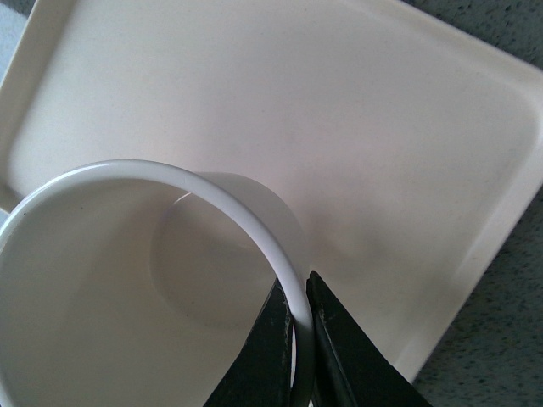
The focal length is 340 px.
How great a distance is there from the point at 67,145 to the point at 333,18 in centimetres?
18.3

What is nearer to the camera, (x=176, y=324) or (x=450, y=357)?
(x=176, y=324)

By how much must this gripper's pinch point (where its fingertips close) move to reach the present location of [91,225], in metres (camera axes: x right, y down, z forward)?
(-0.073, -0.016, 0.021)

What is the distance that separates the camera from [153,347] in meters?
0.145

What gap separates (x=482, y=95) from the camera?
18.6 centimetres

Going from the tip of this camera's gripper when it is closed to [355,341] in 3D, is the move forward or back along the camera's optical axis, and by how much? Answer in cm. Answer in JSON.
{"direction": "back", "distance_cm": 2.9}

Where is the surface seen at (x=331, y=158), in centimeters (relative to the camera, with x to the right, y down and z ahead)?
(3.5, -2.8, 19.8)

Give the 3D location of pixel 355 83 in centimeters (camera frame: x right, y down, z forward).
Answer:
(4.8, -7.2, 19.4)

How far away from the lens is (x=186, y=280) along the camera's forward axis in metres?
0.179

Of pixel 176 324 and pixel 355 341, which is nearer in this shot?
pixel 355 341

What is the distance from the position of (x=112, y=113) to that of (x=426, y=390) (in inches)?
10.11

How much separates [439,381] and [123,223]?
0.197m

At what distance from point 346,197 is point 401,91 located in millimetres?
67

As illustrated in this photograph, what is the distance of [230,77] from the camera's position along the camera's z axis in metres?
0.203

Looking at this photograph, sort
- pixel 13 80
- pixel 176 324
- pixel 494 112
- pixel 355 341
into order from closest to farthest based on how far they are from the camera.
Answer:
pixel 355 341 < pixel 176 324 < pixel 494 112 < pixel 13 80

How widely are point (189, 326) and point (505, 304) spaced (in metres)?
0.176

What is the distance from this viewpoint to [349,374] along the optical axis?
0.062 metres

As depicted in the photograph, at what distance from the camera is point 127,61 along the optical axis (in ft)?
0.689

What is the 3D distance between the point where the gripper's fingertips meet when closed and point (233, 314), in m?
0.091

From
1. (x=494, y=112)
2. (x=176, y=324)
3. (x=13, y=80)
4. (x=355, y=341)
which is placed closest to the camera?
(x=355, y=341)

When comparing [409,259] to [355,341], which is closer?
[355,341]

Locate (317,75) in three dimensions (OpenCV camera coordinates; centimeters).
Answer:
(2.7, -7.7, 19.6)

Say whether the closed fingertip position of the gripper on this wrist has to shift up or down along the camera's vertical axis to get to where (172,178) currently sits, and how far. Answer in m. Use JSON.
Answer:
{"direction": "up", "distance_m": 0.029}

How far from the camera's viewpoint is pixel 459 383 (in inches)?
7.75

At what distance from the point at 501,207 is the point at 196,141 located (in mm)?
179

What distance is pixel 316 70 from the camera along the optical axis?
0.644ft

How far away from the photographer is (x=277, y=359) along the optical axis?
6.6cm
